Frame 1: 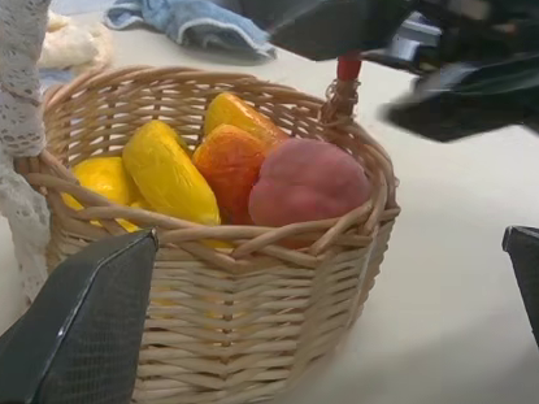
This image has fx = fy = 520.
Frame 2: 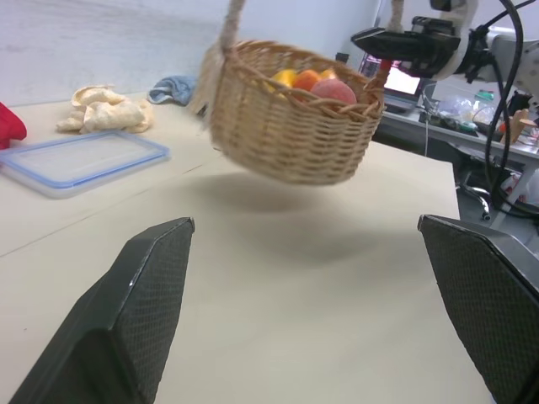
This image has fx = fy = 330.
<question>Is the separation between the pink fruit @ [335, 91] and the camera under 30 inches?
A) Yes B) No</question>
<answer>A</answer>
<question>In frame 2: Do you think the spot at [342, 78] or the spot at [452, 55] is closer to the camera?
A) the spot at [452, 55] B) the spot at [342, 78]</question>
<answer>A</answer>
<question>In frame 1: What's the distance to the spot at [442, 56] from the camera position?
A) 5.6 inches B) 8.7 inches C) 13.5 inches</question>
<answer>B</answer>
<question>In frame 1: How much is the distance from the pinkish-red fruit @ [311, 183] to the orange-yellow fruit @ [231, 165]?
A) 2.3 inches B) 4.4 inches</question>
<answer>A</answer>
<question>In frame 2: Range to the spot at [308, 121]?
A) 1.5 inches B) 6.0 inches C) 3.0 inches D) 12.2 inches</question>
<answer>D</answer>
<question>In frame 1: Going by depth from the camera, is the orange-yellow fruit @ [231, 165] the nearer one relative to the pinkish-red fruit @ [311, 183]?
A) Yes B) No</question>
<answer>B</answer>
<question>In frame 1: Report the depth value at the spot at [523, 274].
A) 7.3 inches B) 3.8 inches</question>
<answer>B</answer>
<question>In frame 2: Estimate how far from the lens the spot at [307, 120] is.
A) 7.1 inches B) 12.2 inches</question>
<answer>B</answer>
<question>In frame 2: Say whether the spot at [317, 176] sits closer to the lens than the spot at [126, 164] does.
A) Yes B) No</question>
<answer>A</answer>
